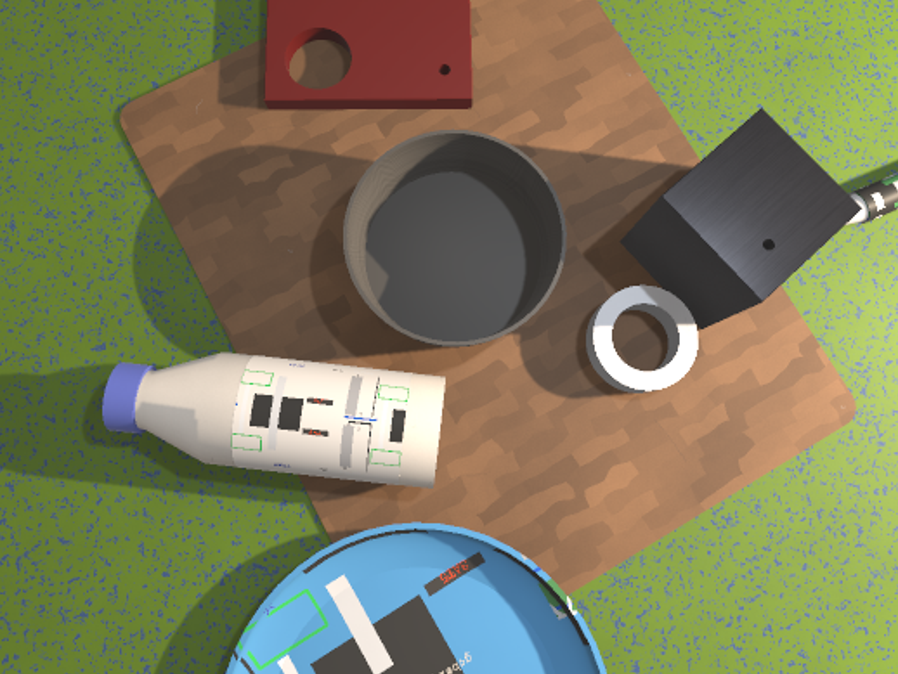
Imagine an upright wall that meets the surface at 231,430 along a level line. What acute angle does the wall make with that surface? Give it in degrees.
67°.
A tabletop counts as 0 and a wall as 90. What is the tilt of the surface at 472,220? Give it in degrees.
0°.
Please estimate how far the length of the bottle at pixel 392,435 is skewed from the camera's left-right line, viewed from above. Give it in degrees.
6°.
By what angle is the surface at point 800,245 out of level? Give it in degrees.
0°.
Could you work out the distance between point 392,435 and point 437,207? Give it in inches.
4.7 inches.
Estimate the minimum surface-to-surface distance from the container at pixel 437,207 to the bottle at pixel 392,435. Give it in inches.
0.5 inches.
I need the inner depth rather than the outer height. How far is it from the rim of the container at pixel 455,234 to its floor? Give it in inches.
1.6 inches.
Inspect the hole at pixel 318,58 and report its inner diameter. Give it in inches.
1.3 inches.
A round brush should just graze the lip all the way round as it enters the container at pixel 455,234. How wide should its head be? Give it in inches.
3.7 inches.
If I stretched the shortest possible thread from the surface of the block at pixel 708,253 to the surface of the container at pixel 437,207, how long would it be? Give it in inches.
1.4 inches.
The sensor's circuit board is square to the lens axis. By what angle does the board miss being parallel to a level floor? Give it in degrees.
8°.
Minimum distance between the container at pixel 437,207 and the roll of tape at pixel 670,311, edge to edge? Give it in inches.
1.1 inches.
